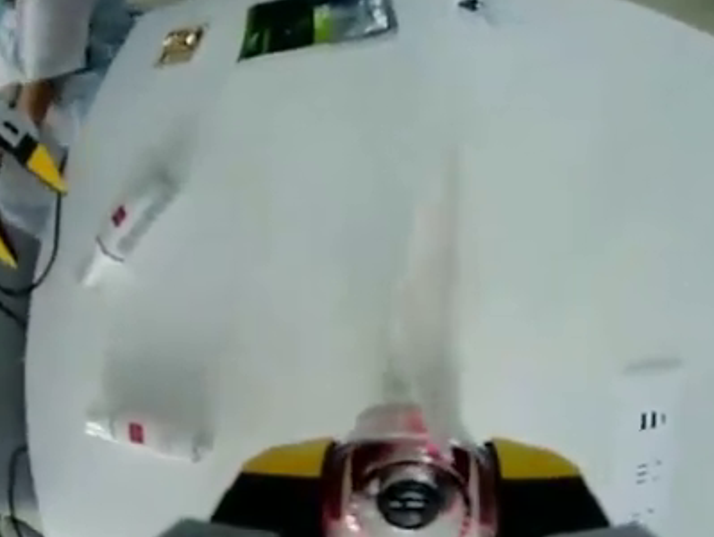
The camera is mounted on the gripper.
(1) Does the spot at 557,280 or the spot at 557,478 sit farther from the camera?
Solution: the spot at 557,280
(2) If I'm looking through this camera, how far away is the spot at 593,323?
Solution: 22.0 centimetres
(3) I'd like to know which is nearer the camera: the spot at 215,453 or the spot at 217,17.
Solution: the spot at 215,453
